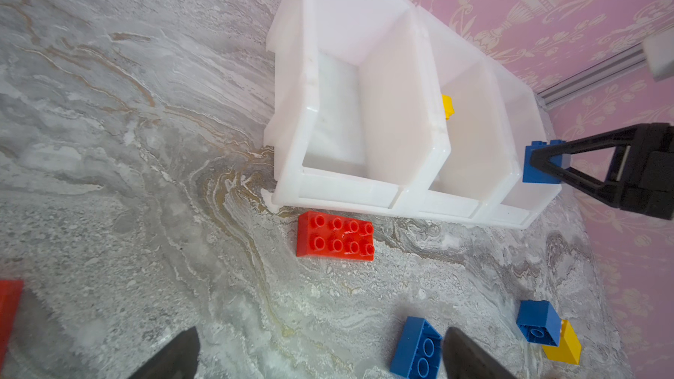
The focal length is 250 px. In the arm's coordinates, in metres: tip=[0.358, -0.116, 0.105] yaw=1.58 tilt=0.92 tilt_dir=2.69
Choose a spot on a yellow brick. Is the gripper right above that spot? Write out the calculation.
Yellow brick: pixel (567, 354)
Where the gripper would land: (247, 319)
Offset right in the image ≈ 0.411 m
Offset up in the image ≈ -0.058 m
Image right, in the arm's axes = (cos(yaw), sin(yaw)) = (cos(1.58), sin(1.58)) = (-0.009, 1.000)
Image up, in the arm's axes = (-sin(yaw), cos(yaw)) = (-1.000, -0.009)
Move = offset right * image right + offset up * image up = 0.411 * (-0.009, 1.000) + (-0.058) * (-1.000, -0.009) = (0.054, 0.412) m
Goal = tip + move = (0.358, -0.116) + (0.054, 0.412) = (0.412, 0.296) m
Distance to move = sqrt(0.054^2 + 0.412^2) = 0.416 m
Lined up (within 0.02 m)? 0.416 >= 0.02, so no
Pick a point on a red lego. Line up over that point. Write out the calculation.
Red lego: pixel (337, 236)
Where the gripper would land: (247, 319)
Offset right in the image ≈ 0.062 m
Offset up in the image ≈ 0.055 m
Image right, in the arm's axes = (cos(yaw), sin(yaw)) = (cos(1.58), sin(1.58)) = (-0.009, 1.000)
Image up, in the arm's axes = (-sin(yaw), cos(yaw)) = (-1.000, -0.009)
Move = offset right * image right + offset up * image up = 0.062 * (-0.009, 1.000) + 0.055 * (-1.000, -0.009) = (-0.056, 0.062) m
Goal = tip + move = (0.358, -0.116) + (-0.056, 0.062) = (0.302, -0.054) m
Distance to move = sqrt((-0.056)^2 + 0.062^2) = 0.084 m
Lined up already (within 0.02 m)? 0.084 >= 0.02, so no
